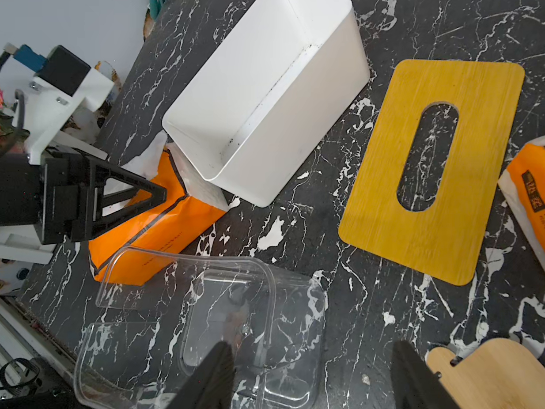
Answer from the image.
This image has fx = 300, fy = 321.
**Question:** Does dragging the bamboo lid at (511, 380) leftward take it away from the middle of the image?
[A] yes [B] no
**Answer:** B

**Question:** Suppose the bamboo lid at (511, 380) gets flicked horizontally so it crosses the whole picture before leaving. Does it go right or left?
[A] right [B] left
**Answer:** B

